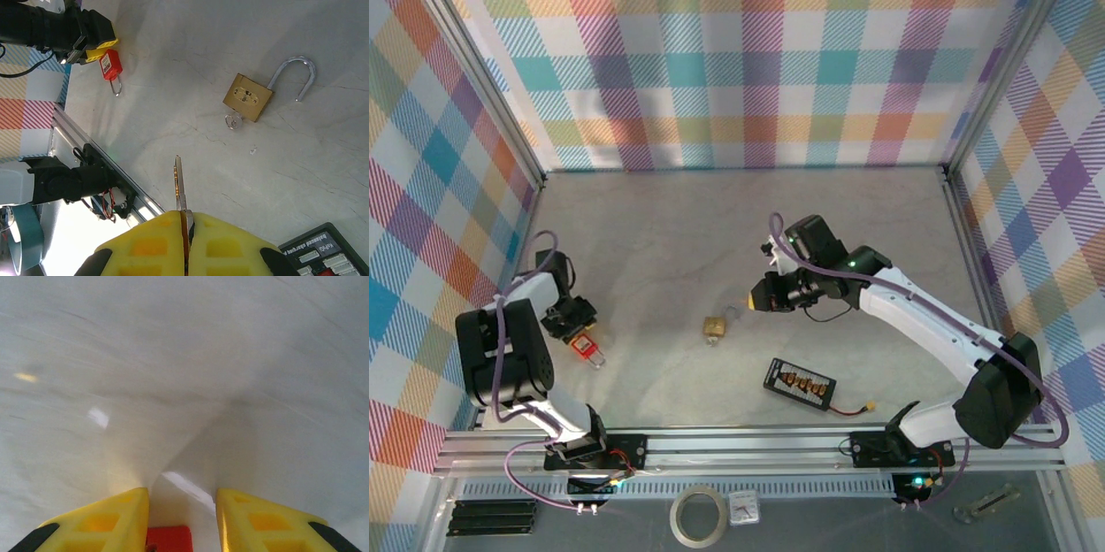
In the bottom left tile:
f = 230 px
range to the red padlock seen at (x=167, y=539) ... 9cm
range to the surface at (x=224, y=361) ... 8cm
range to the surface at (x=102, y=407) ... 8cm
range to the surface at (x=225, y=462) ... 9cm
range to the surface at (x=244, y=306) ... 7cm
